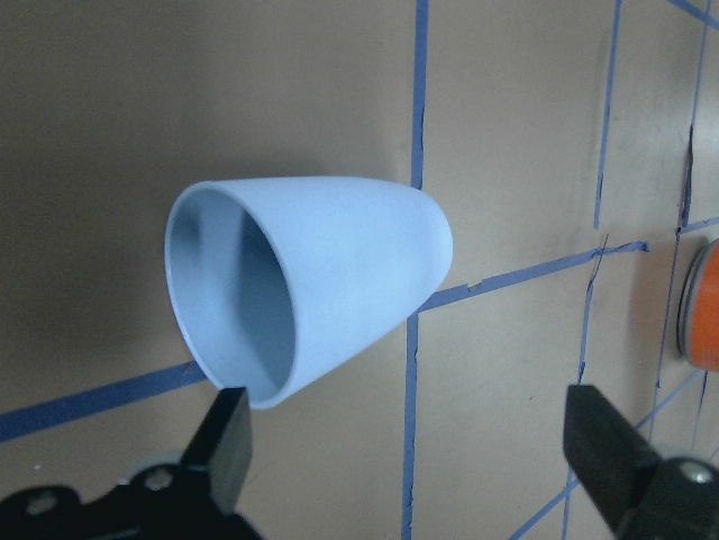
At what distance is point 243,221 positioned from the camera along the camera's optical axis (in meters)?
0.210

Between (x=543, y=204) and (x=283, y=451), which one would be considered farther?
(x=543, y=204)

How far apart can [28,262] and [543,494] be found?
0.471 meters

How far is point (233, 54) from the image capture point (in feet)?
0.682

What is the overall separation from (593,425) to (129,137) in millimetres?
173

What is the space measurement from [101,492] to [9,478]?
3.4cm

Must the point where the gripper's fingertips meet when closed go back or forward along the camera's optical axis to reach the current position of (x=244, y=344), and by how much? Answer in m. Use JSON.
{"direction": "forward", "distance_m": 0.051}

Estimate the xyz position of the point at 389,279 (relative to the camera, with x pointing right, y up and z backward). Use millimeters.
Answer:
(8, -4, -193)

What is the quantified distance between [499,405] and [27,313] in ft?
1.066

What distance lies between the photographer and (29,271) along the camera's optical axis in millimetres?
172

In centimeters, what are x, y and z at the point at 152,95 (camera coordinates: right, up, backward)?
(-7.8, 6.2, -18.9)

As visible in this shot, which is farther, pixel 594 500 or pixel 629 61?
pixel 629 61

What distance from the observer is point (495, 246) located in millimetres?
361

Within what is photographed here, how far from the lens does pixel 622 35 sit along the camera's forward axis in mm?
440

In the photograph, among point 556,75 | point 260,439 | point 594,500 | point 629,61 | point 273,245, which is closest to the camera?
point 594,500

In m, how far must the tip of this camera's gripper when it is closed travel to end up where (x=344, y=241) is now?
0.055

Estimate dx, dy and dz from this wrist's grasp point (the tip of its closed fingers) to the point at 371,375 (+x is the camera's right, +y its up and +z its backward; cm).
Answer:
(-1.0, -2.1, -13.7)

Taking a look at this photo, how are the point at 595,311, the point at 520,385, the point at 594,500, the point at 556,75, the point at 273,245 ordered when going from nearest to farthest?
the point at 594,500, the point at 273,245, the point at 556,75, the point at 520,385, the point at 595,311

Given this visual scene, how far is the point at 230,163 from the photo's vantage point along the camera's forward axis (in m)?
0.215

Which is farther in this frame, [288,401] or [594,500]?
[288,401]

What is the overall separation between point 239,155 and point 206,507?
0.157 m

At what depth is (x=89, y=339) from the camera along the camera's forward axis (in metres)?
0.189

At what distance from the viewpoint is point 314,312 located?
0.534ft

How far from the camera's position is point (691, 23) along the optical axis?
0.543m

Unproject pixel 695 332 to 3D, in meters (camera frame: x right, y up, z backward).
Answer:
(0.420, -0.082, -0.672)

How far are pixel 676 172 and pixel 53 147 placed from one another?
618mm

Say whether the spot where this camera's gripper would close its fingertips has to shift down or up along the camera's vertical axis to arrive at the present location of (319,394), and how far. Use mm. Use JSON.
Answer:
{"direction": "down", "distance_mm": 26}
